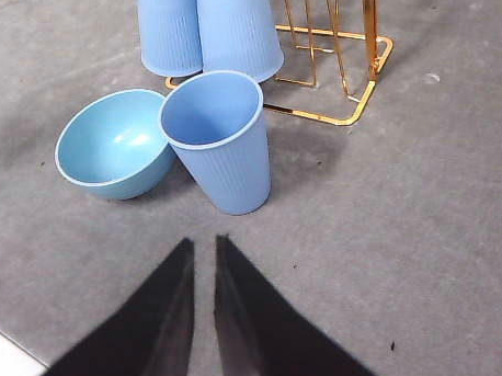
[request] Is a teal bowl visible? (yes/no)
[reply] yes
